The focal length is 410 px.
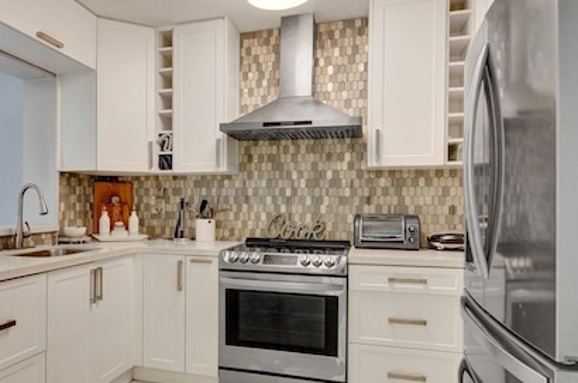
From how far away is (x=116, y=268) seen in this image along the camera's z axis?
95.7 inches

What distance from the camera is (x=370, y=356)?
2405 millimetres

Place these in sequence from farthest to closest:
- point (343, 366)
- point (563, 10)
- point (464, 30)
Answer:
point (464, 30)
point (343, 366)
point (563, 10)

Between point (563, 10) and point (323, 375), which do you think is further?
point (323, 375)

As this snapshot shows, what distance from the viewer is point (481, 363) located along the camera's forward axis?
1.23 m

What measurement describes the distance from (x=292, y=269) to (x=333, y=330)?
402 mm

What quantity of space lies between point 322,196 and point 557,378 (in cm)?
224

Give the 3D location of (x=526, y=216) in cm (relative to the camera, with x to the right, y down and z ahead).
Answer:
(50, 5, 97)

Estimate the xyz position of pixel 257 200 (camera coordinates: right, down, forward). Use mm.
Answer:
(-255, 69, 3129)

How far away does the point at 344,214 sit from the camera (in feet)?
9.92

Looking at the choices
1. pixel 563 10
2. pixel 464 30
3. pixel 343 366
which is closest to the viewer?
pixel 563 10

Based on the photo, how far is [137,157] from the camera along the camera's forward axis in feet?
9.51

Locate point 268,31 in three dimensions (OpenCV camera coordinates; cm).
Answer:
(-17, -121, 317)

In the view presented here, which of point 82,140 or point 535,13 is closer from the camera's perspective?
point 535,13

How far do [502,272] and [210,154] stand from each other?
2.13 m

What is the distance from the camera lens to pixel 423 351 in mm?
2370

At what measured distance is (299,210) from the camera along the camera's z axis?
10.1 ft

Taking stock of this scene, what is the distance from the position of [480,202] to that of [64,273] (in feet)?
6.07

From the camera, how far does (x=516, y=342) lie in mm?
1015

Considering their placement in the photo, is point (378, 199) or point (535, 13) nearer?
point (535, 13)

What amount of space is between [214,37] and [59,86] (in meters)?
1.15

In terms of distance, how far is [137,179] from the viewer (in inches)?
130

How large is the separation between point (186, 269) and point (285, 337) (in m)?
0.73
